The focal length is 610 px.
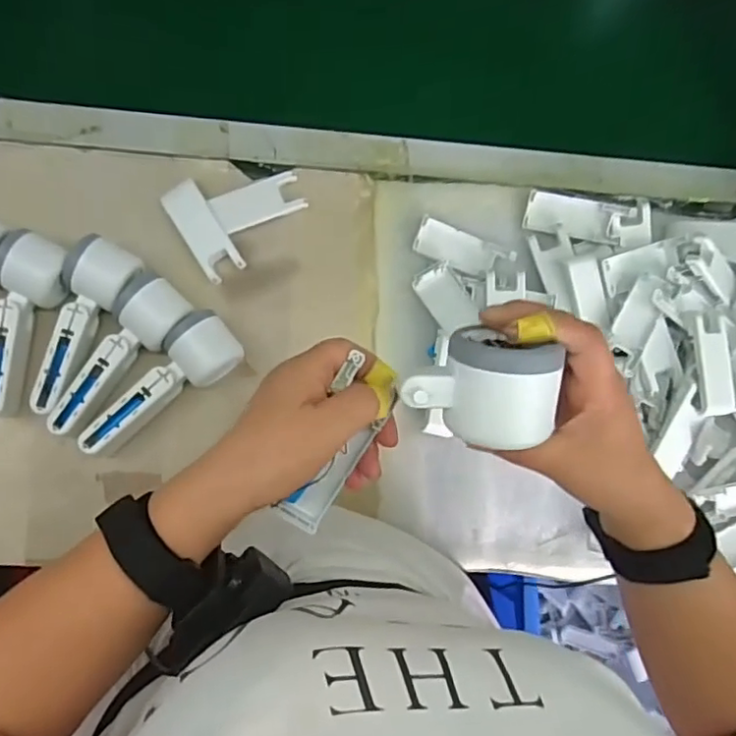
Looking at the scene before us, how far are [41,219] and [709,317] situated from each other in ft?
2.173

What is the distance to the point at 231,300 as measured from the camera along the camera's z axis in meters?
0.607

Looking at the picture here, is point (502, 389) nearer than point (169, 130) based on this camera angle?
Yes

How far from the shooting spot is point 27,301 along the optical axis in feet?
1.778

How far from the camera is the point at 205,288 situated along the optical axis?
60.3cm

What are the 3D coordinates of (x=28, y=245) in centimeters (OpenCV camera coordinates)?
(-30.1, -10.9, 52.5)

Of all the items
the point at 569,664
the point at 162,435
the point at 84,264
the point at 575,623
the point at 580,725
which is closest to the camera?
the point at 580,725

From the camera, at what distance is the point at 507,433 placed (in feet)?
1.065

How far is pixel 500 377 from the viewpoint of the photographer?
1.043 ft

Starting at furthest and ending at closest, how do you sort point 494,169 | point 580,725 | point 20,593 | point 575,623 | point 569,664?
point 575,623 → point 494,169 → point 20,593 → point 569,664 → point 580,725

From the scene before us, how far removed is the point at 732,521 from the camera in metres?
0.638

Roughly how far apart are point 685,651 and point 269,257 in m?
0.472

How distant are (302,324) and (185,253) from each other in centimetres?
13.6

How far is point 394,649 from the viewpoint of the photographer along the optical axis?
0.241 meters

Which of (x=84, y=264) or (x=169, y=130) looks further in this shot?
(x=169, y=130)

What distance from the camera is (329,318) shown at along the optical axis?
61.7cm

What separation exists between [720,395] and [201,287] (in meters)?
0.516

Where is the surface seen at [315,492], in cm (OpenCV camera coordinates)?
(-3.2, 7.5, 35.9)

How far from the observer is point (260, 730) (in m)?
0.203

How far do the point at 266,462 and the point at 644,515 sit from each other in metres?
0.215

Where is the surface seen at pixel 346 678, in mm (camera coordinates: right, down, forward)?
(-8, 116, 223)

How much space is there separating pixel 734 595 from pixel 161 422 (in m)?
0.478

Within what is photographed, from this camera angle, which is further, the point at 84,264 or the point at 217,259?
the point at 217,259
